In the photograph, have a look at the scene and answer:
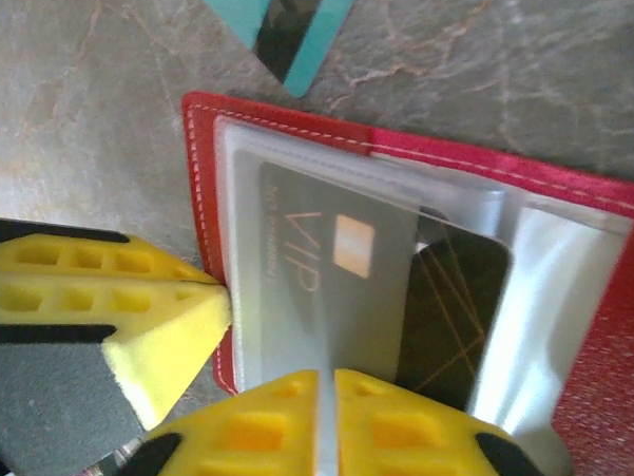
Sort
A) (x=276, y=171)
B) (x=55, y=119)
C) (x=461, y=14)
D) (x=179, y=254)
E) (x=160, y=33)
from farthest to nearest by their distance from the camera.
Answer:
(x=55, y=119), (x=179, y=254), (x=160, y=33), (x=276, y=171), (x=461, y=14)

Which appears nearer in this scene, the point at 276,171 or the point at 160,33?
the point at 276,171

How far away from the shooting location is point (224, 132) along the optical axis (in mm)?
101

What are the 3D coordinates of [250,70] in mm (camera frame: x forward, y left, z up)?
(98, 16, 40)

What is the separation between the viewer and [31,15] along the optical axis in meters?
0.173

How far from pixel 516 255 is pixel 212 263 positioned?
8.9 centimetres

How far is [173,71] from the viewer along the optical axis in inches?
4.67

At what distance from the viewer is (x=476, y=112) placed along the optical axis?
2.63 inches

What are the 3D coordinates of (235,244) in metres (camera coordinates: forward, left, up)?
(0.109, 0.021, -0.002)

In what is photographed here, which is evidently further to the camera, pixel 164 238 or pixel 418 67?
pixel 164 238

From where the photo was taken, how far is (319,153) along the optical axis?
0.081 m

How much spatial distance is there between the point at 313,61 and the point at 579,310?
0.067 m

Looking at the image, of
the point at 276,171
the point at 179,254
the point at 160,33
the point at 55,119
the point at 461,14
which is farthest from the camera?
the point at 55,119

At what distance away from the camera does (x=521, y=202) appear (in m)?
0.062

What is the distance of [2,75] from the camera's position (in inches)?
8.69

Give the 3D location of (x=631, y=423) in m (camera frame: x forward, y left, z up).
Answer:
(0.060, -0.047, -0.028)

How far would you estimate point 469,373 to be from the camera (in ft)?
0.233

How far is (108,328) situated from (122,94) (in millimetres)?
86

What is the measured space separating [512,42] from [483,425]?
0.060 metres

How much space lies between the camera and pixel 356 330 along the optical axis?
8.6cm

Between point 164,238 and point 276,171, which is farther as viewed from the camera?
point 164,238
